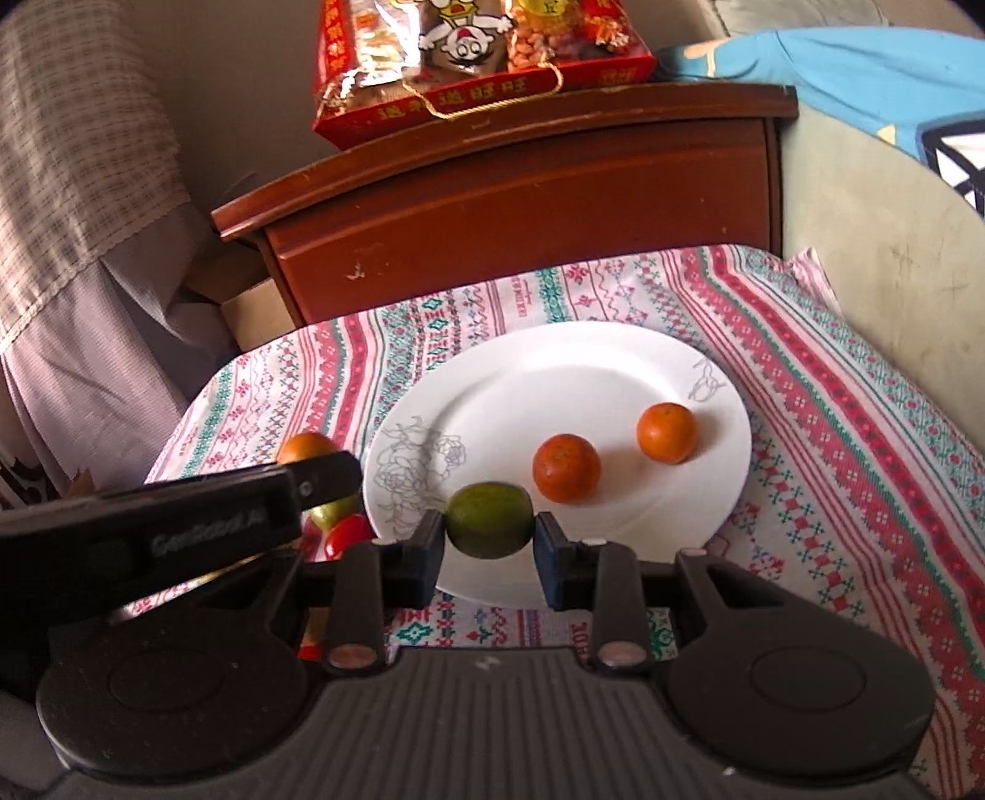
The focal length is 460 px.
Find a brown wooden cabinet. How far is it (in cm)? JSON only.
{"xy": [524, 208], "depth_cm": 32.7}
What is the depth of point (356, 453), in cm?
28.5
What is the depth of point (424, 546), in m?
0.105
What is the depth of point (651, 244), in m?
0.349
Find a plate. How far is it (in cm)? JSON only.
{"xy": [492, 394], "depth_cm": 28.8}
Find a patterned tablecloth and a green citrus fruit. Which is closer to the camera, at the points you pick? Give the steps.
Patterned tablecloth: at (830, 431), depth ≈ 19.8 cm
Green citrus fruit: at (489, 520), depth ≈ 13.0 cm
Comparison: 13.0 < 19.8
Closer to the camera: green citrus fruit
